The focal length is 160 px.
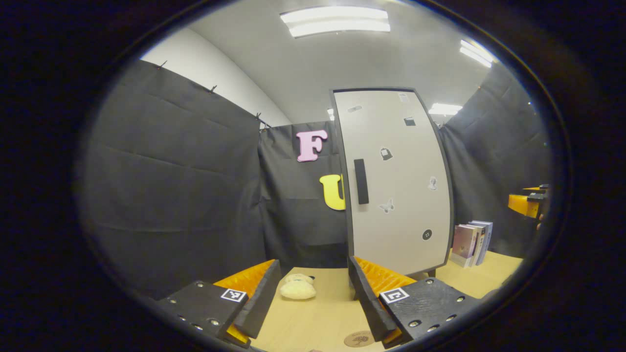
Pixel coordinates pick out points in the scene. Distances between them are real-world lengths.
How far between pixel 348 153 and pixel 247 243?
0.966m

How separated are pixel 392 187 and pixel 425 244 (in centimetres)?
28.3

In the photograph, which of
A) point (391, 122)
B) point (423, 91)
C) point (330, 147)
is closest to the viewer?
point (391, 122)

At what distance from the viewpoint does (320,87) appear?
2.590 m

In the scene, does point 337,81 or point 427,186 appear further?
point 337,81

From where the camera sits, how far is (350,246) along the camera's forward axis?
464 mm

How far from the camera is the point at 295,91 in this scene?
2.740m

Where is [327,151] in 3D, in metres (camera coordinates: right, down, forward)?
(0.146, -0.274, 1.422)

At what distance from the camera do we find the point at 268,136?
1497 millimetres

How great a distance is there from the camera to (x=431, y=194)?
0.448m

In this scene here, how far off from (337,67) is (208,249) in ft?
10.009

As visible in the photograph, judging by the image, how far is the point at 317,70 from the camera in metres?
2.101

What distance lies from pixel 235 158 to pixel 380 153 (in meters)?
1.033

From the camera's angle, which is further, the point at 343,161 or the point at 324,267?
the point at 324,267

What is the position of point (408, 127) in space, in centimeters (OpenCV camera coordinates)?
(38.9, -22.7, 51.5)

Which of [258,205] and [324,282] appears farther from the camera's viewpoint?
[258,205]

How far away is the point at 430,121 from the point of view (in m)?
0.475

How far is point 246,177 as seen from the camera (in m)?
1.178

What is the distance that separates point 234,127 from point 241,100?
1244 millimetres

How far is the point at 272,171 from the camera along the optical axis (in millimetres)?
1333

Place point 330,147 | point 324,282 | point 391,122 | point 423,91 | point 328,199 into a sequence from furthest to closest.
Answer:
point 423,91 > point 330,147 > point 328,199 > point 324,282 > point 391,122

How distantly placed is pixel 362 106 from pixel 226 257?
3.891 ft

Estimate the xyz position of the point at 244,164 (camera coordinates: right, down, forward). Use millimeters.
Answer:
(-553, -119, 1194)
